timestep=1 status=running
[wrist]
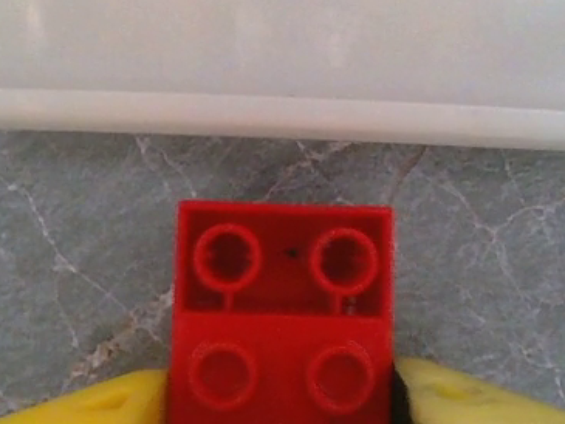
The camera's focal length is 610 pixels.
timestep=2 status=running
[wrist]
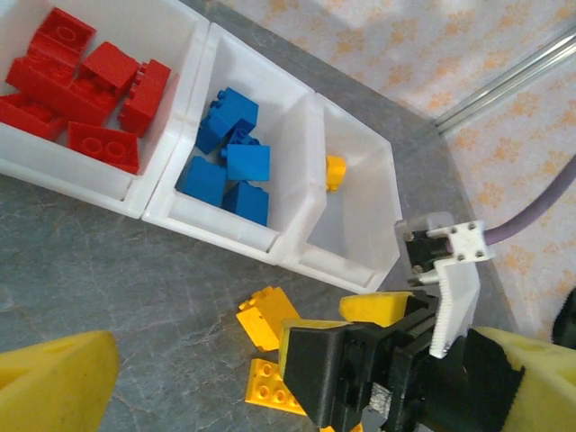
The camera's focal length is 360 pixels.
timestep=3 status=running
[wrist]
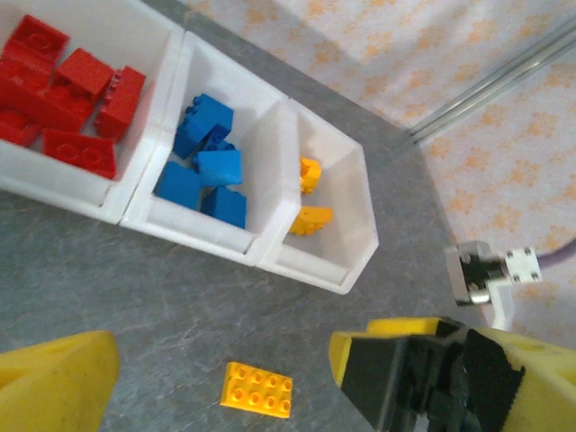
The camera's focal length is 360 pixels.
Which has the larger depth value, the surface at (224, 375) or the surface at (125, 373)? the surface at (224, 375)
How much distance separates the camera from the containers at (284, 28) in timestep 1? 68mm
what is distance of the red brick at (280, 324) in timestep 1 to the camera 86mm
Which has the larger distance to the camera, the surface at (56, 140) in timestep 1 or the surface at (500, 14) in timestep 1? the surface at (56, 140) in timestep 1
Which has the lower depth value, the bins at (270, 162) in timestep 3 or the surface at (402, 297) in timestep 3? the bins at (270, 162) in timestep 3
